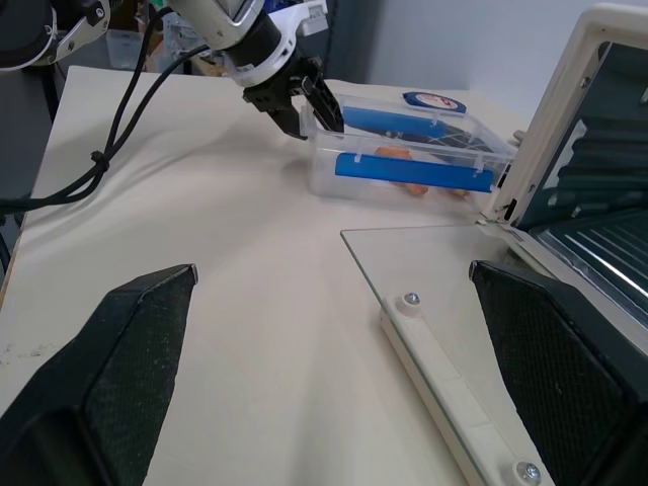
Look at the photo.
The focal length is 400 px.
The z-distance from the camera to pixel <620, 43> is 24.6 centimetres.
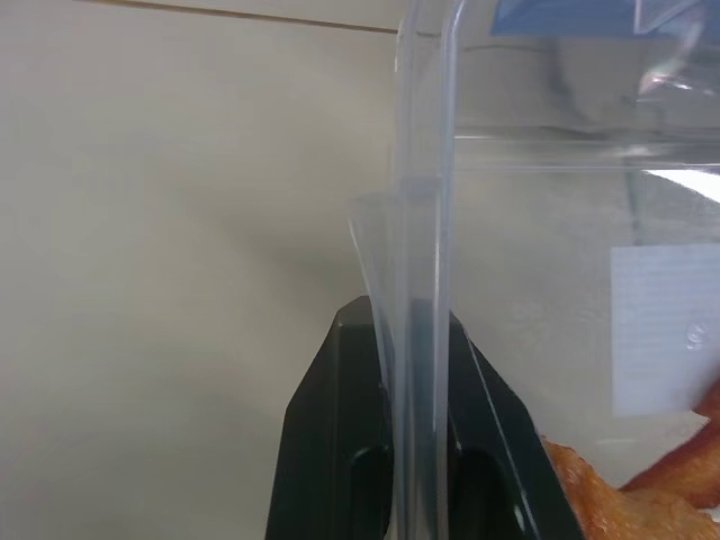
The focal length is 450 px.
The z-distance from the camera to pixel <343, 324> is 7.5 centimetres.
